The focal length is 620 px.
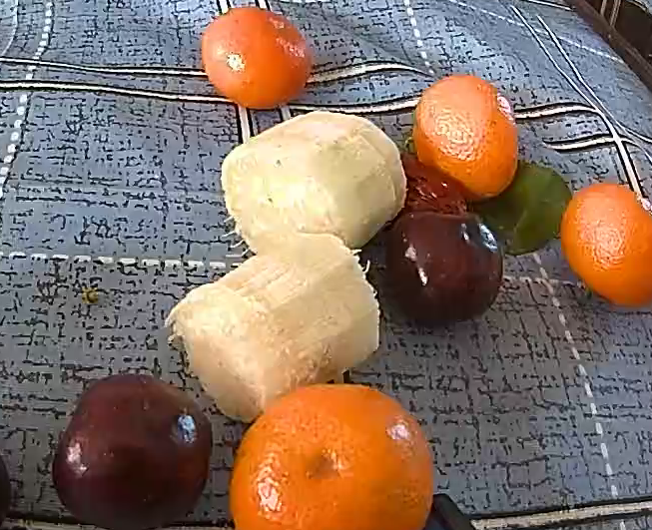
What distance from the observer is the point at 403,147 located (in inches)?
7.58

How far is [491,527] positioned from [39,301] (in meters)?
0.114

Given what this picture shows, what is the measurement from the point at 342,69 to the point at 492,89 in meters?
0.063

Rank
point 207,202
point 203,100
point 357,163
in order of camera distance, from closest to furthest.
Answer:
point 357,163 → point 207,202 → point 203,100

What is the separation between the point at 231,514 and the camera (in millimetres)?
102

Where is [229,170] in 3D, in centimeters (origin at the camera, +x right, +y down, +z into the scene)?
(-2.3, -2.3, 14.7)

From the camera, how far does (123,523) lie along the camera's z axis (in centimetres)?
9.3

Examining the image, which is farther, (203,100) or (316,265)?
(203,100)

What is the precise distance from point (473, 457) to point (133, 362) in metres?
0.079

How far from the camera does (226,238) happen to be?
157 millimetres

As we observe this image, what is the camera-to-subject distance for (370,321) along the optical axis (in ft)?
0.400

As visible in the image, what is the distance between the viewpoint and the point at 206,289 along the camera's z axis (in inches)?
4.55

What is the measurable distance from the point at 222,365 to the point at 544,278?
4.30 inches

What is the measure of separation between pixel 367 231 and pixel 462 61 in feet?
0.445

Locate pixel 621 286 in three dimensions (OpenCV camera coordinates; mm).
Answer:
(84, 4, 157)

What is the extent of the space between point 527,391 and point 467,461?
0.091 feet

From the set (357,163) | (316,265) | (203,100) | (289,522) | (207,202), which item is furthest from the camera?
(203,100)

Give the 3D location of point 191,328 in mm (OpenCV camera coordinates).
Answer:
(-25, 12, 113)

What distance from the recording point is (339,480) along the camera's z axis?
0.297 ft

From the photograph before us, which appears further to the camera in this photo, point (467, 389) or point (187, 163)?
point (187, 163)

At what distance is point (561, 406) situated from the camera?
146mm

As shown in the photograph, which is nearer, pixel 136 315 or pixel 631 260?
pixel 136 315

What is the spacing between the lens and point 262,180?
0.463 feet
